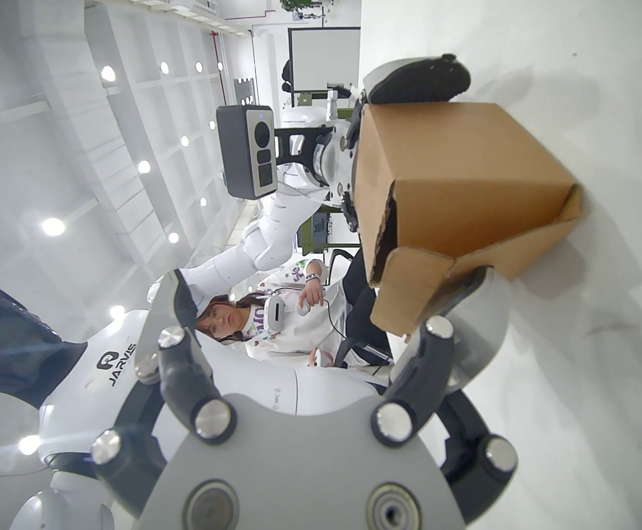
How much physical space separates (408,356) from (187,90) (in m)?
6.443

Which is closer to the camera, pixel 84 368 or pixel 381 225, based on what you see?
pixel 381 225

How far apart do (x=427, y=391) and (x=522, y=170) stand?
3.92 inches

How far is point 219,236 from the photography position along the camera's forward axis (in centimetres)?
590.7

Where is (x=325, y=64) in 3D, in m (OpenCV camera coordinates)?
(0.037, -1.035, 1.318)

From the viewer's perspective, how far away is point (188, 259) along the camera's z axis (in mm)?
5042

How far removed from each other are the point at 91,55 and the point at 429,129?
17.755 feet

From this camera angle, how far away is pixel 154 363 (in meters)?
0.076

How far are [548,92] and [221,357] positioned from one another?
568 millimetres

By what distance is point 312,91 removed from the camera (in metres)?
1.413

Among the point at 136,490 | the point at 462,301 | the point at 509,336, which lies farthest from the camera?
the point at 509,336

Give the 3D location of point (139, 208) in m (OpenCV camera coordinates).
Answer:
(-3.203, -0.710, 4.124)

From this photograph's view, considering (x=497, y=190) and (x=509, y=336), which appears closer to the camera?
(x=497, y=190)

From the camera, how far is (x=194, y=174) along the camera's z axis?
16.870ft

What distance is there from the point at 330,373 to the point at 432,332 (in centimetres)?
51.5

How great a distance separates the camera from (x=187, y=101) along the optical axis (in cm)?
487.6

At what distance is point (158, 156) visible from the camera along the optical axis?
4223mm

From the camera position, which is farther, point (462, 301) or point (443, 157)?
point (443, 157)

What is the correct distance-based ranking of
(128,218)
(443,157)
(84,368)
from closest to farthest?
(443,157), (84,368), (128,218)

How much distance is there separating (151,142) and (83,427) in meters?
5.076

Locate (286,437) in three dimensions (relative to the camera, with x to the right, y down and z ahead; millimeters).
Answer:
(-8, 45, 54)

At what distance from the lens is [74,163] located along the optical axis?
10.784ft

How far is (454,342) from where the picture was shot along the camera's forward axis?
7.7 cm
